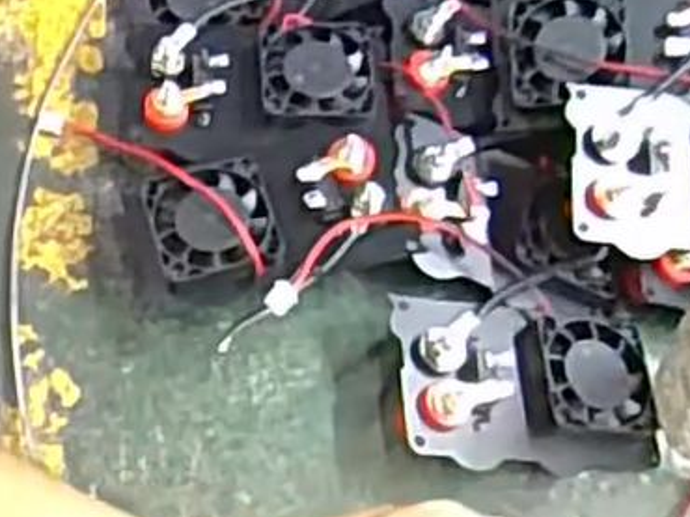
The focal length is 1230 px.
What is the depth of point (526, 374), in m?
0.39
